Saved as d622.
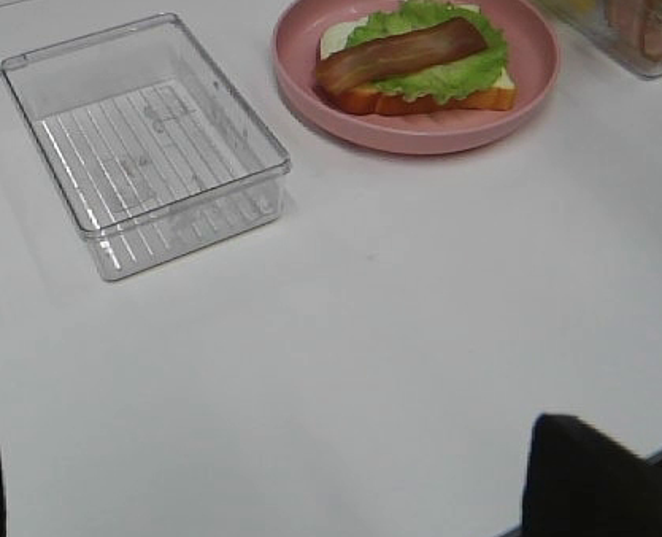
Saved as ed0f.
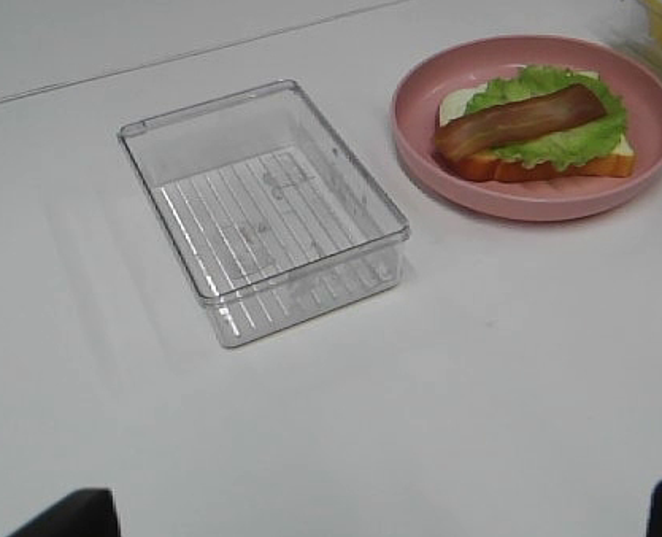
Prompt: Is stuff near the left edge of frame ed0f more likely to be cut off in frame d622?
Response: Yes

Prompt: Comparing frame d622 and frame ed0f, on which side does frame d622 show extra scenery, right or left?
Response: Right

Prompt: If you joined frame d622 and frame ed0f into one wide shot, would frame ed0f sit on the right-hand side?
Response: No

